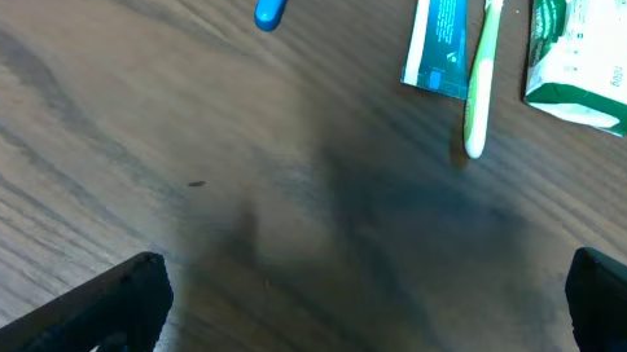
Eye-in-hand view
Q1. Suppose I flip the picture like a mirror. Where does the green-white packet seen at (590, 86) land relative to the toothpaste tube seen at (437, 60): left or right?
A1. left

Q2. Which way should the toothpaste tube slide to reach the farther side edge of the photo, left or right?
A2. left

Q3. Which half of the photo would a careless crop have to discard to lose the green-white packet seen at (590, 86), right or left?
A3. right

